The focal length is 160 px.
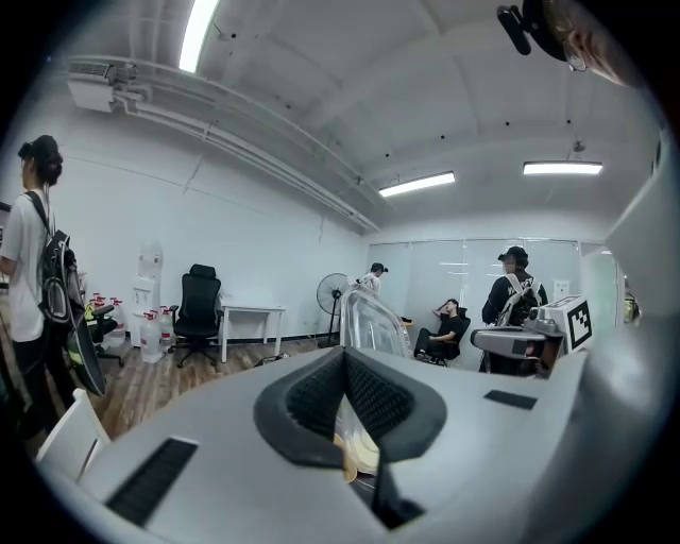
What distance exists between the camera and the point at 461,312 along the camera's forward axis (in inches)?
86.42

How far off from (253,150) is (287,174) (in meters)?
0.609

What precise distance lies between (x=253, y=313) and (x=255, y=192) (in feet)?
6.437

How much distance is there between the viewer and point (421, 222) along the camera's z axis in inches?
126.17

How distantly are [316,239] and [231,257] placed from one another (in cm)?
159.7

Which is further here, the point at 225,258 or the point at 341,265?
the point at 341,265

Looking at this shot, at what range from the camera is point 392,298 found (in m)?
3.351

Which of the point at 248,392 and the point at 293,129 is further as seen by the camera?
the point at 293,129

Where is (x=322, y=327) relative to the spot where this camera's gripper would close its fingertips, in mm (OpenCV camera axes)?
(-376, 1168, 3192)

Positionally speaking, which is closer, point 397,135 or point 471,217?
point 397,135

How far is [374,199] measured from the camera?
3.595m

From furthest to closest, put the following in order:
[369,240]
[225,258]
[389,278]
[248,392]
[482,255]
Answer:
1. [369,240]
2. [389,278]
3. [482,255]
4. [225,258]
5. [248,392]

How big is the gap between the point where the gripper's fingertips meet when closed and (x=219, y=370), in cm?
215.5

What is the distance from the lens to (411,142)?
218.1cm

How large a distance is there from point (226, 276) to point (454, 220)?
4164 millimetres

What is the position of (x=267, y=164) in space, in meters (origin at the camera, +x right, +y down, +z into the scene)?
(-1.023, -1.510, 1.906)

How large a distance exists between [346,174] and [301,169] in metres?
0.896

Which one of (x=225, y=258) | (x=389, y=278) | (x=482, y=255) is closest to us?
(x=225, y=258)

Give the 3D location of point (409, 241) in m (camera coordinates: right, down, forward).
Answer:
(1.524, -0.636, 3.301)

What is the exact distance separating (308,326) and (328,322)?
19.99 inches

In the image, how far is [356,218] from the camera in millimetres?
3343

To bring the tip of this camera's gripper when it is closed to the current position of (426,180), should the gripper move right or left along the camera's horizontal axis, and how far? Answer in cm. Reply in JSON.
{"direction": "right", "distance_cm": 123.1}

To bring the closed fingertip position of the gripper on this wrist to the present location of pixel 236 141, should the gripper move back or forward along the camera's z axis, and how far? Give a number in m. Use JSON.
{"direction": "forward", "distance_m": 1.372}

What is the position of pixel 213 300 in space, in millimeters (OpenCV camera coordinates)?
(-1668, 388, 1774)

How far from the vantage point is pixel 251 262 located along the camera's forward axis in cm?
231.4

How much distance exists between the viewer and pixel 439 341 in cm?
209.1

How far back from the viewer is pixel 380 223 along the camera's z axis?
12.651 ft
